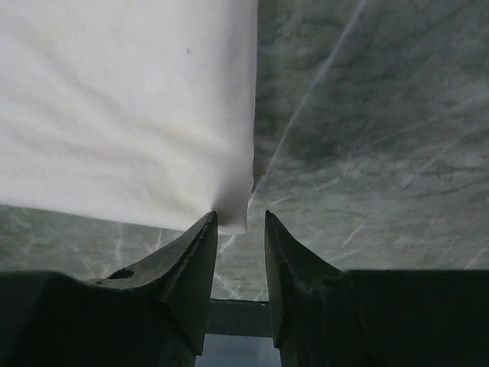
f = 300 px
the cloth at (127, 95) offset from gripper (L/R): Left 4.6 centimetres.
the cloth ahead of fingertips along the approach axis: 2.5 centimetres.
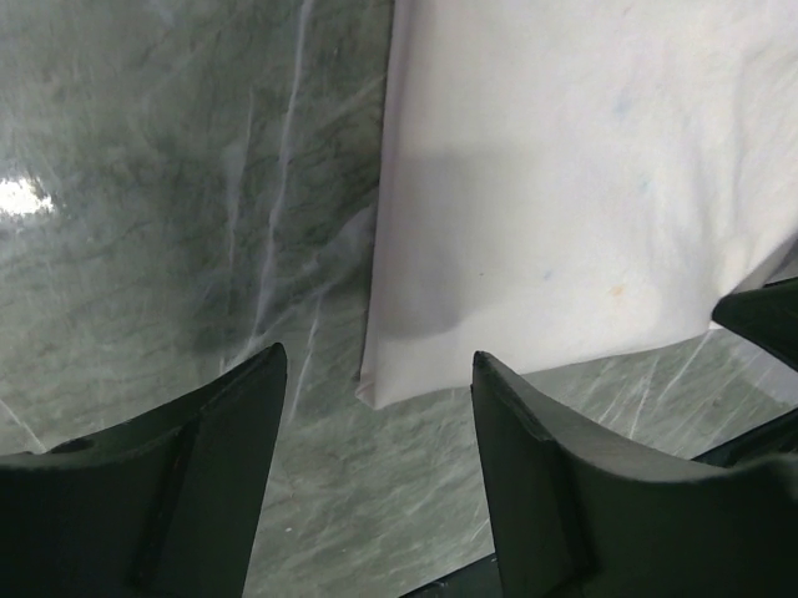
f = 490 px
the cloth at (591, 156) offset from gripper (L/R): Right 7.6 centimetres.
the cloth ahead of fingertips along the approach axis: 7.3 centimetres.
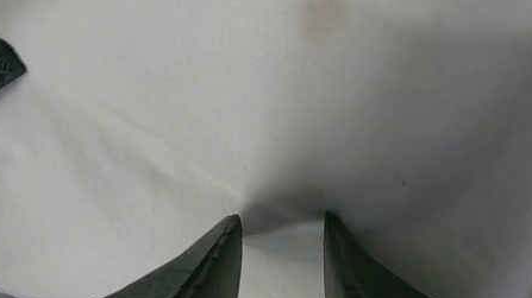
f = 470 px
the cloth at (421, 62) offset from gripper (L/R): Right 3.4 centimetres.
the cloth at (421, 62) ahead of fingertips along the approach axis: 0.6 centimetres.
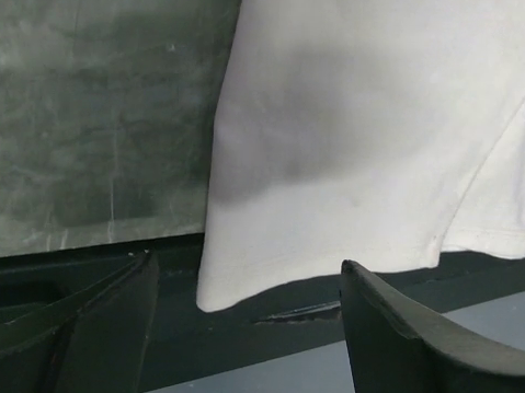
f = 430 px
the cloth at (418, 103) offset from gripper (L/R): Right 6.9 centimetres.
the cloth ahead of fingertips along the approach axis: 6.8 centimetres.
